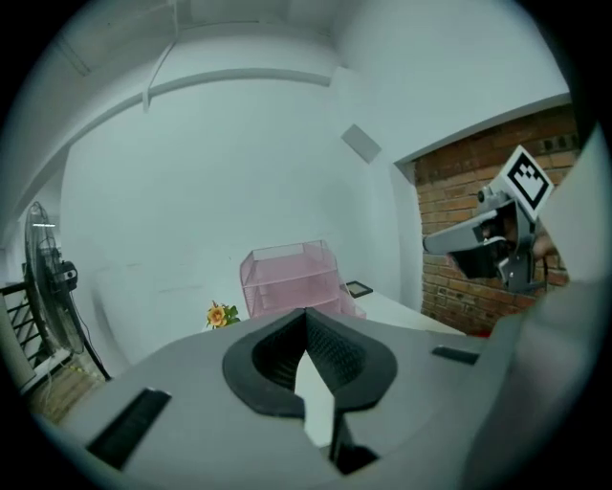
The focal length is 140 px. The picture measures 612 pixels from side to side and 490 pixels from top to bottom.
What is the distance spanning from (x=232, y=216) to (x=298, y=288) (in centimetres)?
44.1

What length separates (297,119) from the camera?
66.0cm

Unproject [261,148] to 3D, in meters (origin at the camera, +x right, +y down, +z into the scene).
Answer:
(-0.213, -0.455, 0.617)

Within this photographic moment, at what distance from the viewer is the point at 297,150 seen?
0.669 metres

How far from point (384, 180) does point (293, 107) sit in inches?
26.29

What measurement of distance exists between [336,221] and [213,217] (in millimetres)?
592

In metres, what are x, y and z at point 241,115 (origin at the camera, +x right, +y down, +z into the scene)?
(-0.333, -0.663, 0.571)

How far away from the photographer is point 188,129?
0.497m

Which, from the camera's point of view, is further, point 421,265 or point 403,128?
point 421,265

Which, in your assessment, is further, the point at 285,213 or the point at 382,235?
the point at 382,235

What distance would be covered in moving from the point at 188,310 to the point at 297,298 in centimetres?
54.2

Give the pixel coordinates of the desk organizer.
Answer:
(292, 278)

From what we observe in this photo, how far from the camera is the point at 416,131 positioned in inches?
18.92

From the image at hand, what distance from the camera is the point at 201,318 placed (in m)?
0.565

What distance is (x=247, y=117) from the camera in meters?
0.581

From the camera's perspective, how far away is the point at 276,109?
623mm

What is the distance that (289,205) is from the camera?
26.34 inches
